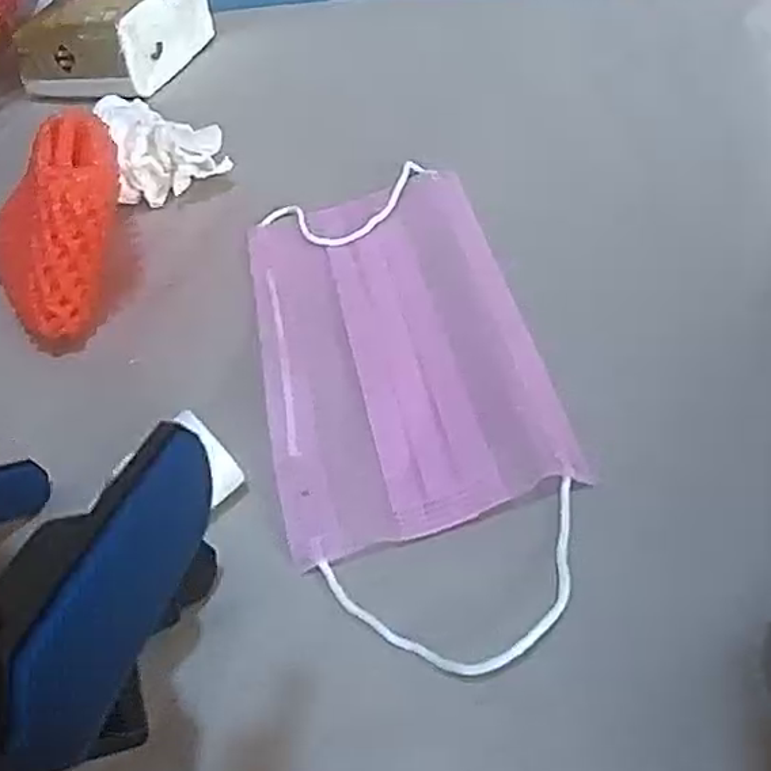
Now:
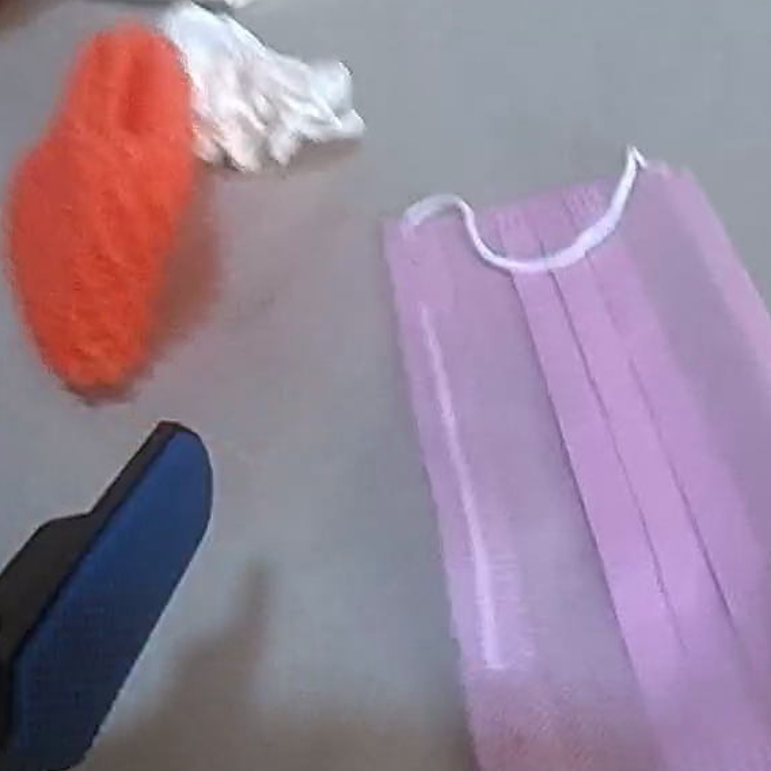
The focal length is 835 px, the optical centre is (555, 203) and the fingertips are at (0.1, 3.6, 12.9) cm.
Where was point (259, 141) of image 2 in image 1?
[163, 183]
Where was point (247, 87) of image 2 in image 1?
[153, 147]
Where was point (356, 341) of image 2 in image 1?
[227, 299]
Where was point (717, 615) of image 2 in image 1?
[432, 421]
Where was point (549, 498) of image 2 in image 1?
[335, 366]
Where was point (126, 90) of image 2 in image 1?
[72, 147]
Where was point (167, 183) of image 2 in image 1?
[103, 205]
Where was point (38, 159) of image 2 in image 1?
[12, 203]
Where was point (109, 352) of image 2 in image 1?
[69, 313]
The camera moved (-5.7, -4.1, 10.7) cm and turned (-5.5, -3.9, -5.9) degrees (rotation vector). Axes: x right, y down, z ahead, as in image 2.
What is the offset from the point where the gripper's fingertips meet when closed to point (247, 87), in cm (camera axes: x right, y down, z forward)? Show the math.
Match in image 1: (153, 147)
Lens distortion: too large to triangulate
Depth by eye ≈ 25.4 cm
Right of the camera ≈ -9.9 cm
Down from the camera ≈ -3.7 cm
Offset = (right, down, depth) − fingertips = (-9.9, -3.7, 25.4) − (0.1, 3.6, 12.9) = (-10.0, -7.3, 12.5) cm
Would the fingertips close on that exact spot? no
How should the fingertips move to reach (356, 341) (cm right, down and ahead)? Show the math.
Match in image 1: (227, 299)
Lens distortion: significant, but it mostly cancels in the depth
With the camera's turn undone = (227, 299) rotated by (5.5, 3.9, 5.9) degrees = (288, 187)
Parallax in y = 187 − 341 = -154 px
Pixels from centre = 187 − 203 = -16 px
Depth = (focal length × move down − pixels from centre × move ahead) / parallax = (835 × (-4.1) − (-16) × 10.7) / (-154) = (-3423.5 − (-171.2)) / (-154) = -3252.3 / (-154) = 21.1 cm
Right of the camera ≈ -5.2 cm
Down from the camera ≈ 3.6 cm
Offset = (right, down, depth) − fingertips = (-5.2, 3.6, 21.1) − (0.1, 3.6, 12.9) = (-5.3, 0.0, 8.2) cm
Would the fingertips close on that exact spot? no
